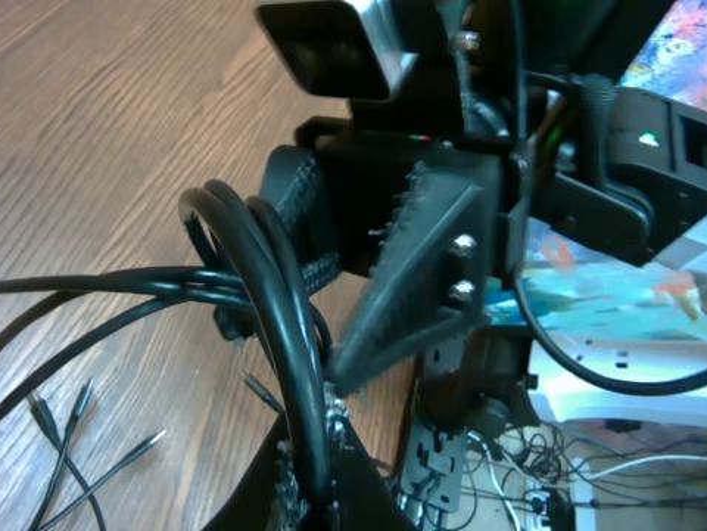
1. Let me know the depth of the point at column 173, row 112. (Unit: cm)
Approximately 57.0 centimeters.
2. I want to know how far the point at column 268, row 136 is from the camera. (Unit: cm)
Approximately 62.4 centimeters.
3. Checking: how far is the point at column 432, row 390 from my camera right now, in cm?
Approximately 50.5 centimeters.
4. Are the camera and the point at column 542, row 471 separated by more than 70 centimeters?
Yep.
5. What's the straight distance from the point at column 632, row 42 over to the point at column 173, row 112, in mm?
Approximately 509 millimeters.
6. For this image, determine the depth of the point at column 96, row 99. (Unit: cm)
Approximately 52.8 centimeters.
